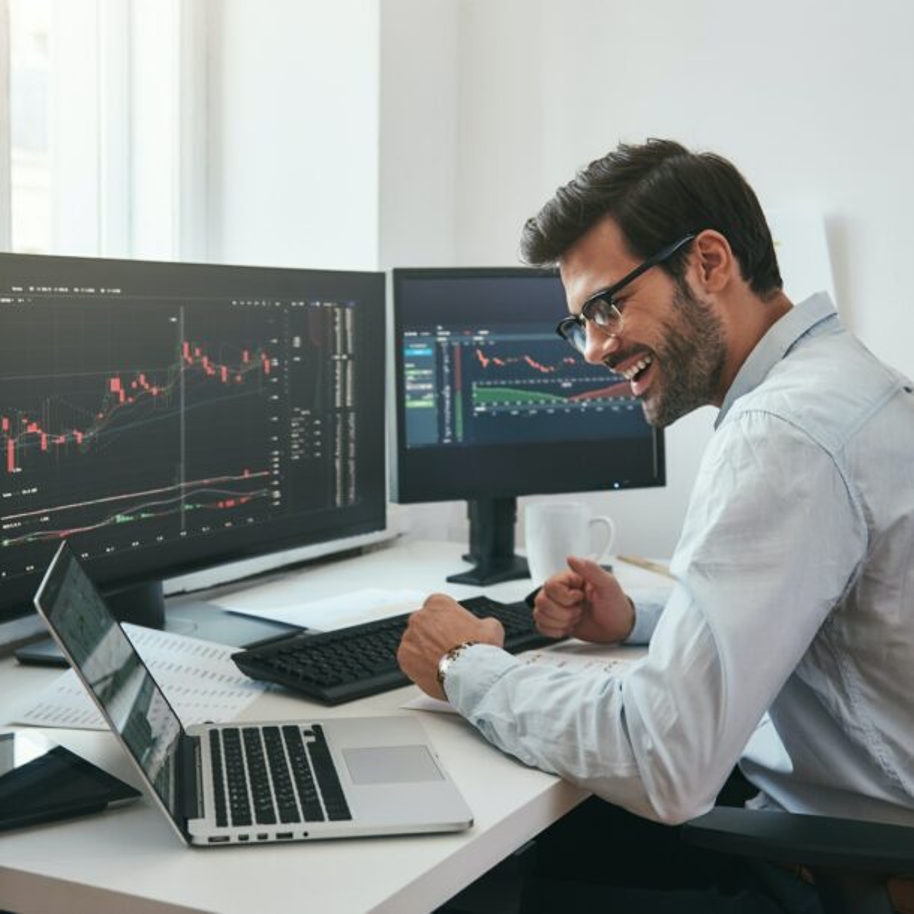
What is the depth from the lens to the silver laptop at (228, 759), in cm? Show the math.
Edge pixels: (35, 602), (472, 825)
Physical size across the line of sight ≈ 42.2 cm
Size in pixels = √((472 - 35)² + (825 - 602)²) = 491 px
Focal length ≈ 1290 px
Distance from the camera = focal length × physical size / size in pixels = 1290 × 42.2 / 491 = 110.9 cm
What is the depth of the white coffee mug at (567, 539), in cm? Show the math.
Edge pixels: (524, 538), (615, 538)
Physical size across the line of sight ≈ 13.8 cm
Size in pixels = 615 - 524 = 91 px
Distance from the camera = focal length × physical size / size in pixels = 1290 × 13.8 / 91 = 195.6 cm
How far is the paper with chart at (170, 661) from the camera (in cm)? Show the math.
Edge pixels: (22, 708), (261, 694)
Physical size across the line of sight ≈ 26.3 cm
Size in pixels = √((261 - 22)² + (708 - 694)²) = 239 px
Distance from the camera = focal length × physical size / size in pixels = 1290 × 26.3 / 239 = 142.0 cm
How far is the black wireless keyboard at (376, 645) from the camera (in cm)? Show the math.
Edge pixels: (246, 676), (533, 614)
Physical size across the line of sight ≈ 33.2 cm
Size in pixels = √((533 - 246)² + (676 - 614)²) = 294 px
Distance from the camera = focal length × physical size / size in pixels = 1290 × 33.2 / 294 = 145.7 cm
